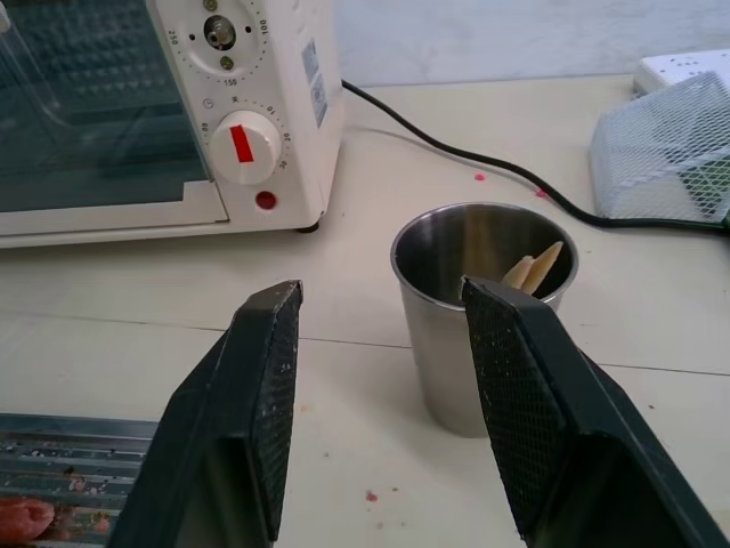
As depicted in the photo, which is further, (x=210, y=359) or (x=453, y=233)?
(x=453, y=233)

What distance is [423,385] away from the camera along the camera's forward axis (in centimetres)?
19.6

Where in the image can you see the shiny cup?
[440,352]

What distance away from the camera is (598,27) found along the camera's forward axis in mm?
463

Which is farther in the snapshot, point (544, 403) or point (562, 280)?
point (562, 280)

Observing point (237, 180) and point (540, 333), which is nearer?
point (540, 333)

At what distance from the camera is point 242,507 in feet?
0.21

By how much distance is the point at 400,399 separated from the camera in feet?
0.72

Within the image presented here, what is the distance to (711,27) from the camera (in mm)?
444

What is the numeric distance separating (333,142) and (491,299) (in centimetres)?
29.1

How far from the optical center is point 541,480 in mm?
65

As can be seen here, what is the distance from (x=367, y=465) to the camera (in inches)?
7.68

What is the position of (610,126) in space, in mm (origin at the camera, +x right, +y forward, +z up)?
(190, 332, 110)

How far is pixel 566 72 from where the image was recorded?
0.49 m

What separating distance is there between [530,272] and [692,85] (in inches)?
9.88

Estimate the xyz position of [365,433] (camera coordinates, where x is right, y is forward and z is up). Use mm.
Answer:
(4, 207, -74)

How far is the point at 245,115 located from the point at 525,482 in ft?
0.75

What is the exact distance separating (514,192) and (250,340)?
1.032ft
